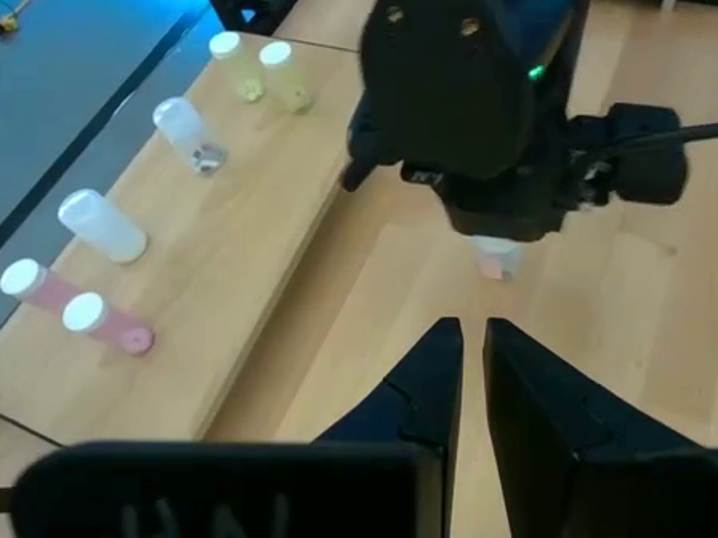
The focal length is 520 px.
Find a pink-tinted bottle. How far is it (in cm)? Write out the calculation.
Location: (92, 319)
Endpoints: (67, 305), (153, 339)
Apparent size = √((153 − 67)² + (339 − 305)²) = 92 px
Real size ≈ 6.3 cm
Depth = focal length × real size ÷ apparent size = 520 × 6.3 ÷ 92 = 35.6 cm
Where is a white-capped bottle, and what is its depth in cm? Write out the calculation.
Location: (226, 48)
Endpoints: (219, 34), (259, 98)
Apparent size = √((259 − 219)² + (98 − 34)²) = 75 px
Real size ≈ 6.4 cm
Depth = focal length × real size ÷ apparent size = 520 × 6.4 ÷ 75 = 44.4 cm
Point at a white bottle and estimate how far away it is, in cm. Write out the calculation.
Location: (95, 220)
Endpoints: (68, 197), (137, 257)
Apparent size = √((137 − 68)² + (257 − 197)²) = 91 px
Real size ≈ 6.6 cm
Depth = focal length × real size ÷ apparent size = 520 × 6.6 ÷ 91 = 37.7 cm
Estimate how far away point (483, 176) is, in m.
0.196
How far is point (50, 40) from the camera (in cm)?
214.9
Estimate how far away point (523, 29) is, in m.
0.163
